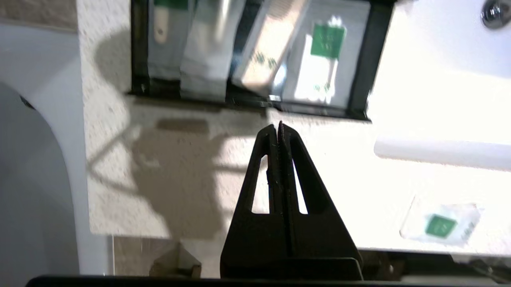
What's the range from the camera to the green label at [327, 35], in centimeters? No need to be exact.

24

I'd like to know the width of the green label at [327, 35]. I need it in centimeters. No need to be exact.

3

